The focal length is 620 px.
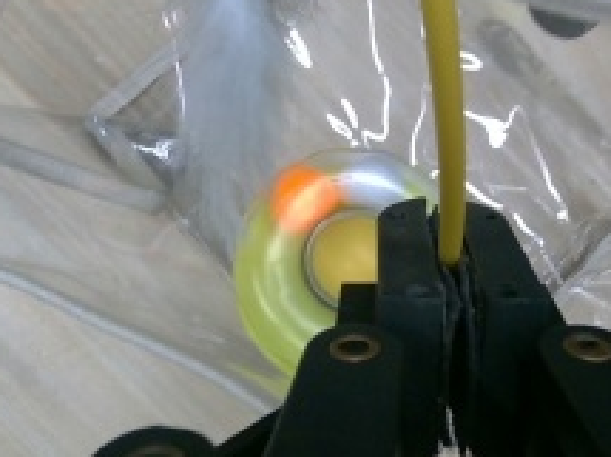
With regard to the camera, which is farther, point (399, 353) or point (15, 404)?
point (15, 404)

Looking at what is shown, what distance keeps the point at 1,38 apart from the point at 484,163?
0.260m

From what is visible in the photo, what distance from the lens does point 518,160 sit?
1.119 feet

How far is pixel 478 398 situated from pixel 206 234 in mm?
265

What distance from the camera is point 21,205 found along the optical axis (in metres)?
0.328

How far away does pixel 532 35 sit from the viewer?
1.124 feet

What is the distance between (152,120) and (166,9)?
0.059m

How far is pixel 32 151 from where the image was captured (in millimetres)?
327

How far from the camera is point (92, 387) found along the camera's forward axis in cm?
32.9

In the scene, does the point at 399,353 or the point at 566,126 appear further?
the point at 566,126

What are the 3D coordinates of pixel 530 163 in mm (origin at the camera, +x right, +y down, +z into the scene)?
(129, -38, 341)

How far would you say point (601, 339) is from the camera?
0.070 meters

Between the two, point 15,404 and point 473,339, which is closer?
point 473,339

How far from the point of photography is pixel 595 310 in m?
0.342

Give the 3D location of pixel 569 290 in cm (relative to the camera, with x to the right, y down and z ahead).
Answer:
(14.8, 3.5, 33.2)

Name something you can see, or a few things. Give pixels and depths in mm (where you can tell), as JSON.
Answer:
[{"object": "white feather", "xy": [234, 43], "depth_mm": 333}, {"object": "orange ball", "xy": [305, 197]}, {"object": "yellow ring toy", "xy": [279, 268]}, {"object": "thin yellow wand", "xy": [436, 43]}]

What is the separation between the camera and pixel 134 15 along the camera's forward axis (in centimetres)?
33.1

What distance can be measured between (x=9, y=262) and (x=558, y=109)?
305mm
